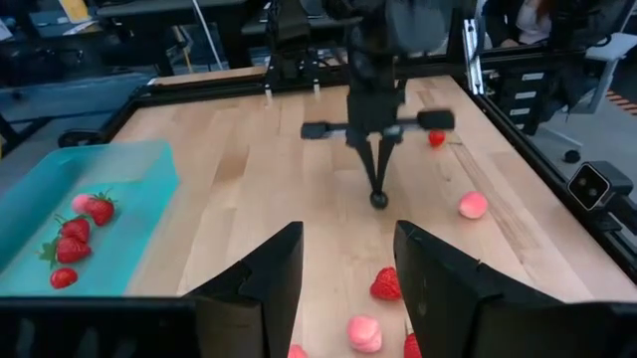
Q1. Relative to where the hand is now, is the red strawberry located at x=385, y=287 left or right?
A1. Right, that's it.

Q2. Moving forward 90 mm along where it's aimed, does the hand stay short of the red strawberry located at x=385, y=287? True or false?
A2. True.

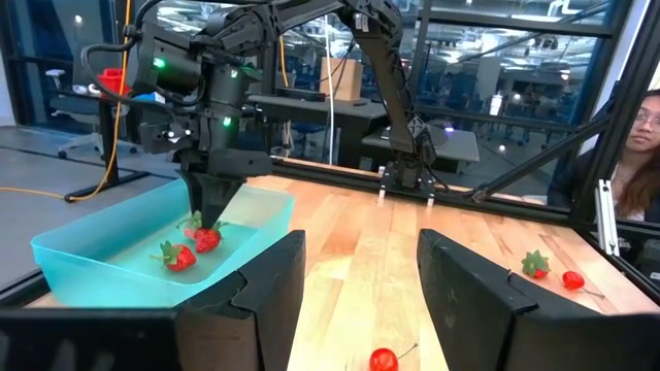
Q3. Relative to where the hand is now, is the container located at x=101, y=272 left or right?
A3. Left, that's it.

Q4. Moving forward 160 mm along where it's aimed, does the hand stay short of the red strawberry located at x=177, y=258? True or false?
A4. True.

